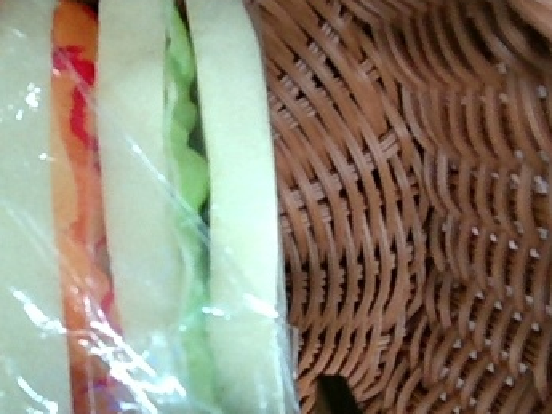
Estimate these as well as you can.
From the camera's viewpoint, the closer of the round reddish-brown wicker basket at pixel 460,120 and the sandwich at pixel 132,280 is the sandwich.
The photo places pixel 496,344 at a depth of 160 mm.
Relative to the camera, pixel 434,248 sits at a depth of 170 mm.
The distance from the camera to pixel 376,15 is 134 mm.
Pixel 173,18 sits 111 mm from the camera.
